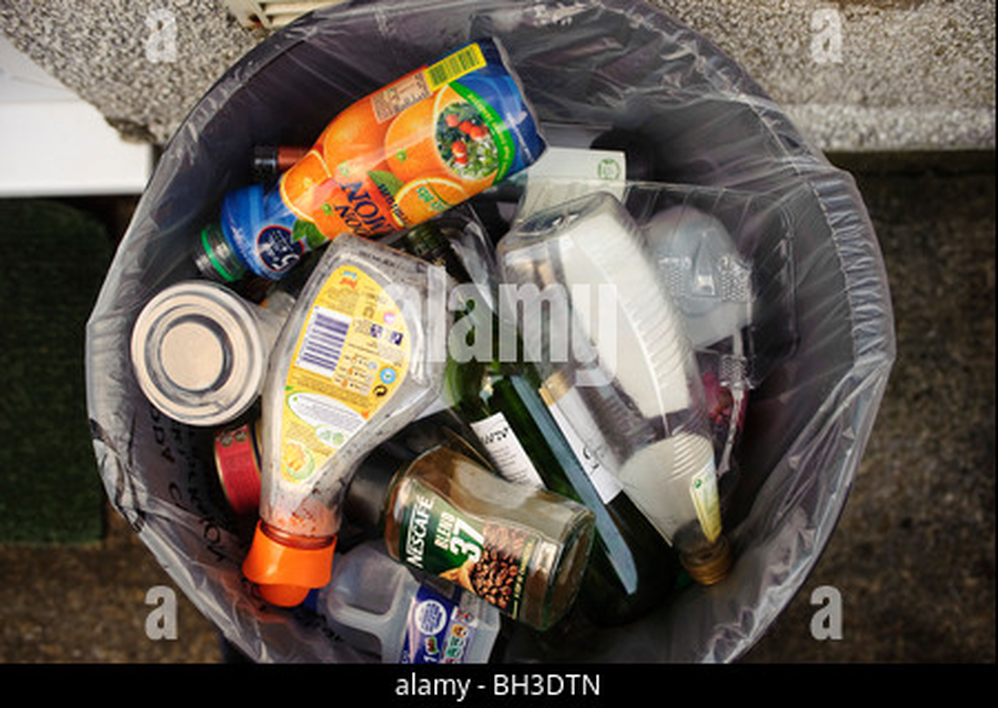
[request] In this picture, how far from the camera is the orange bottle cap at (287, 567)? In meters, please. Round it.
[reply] 0.66 m.
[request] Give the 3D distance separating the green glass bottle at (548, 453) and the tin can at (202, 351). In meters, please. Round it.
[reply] 0.19 m.
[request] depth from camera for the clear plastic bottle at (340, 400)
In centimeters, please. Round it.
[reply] 67 cm.
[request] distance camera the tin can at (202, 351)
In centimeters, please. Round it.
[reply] 67 cm.
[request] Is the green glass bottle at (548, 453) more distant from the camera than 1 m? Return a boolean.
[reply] False
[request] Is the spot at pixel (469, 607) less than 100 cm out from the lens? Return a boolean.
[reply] True
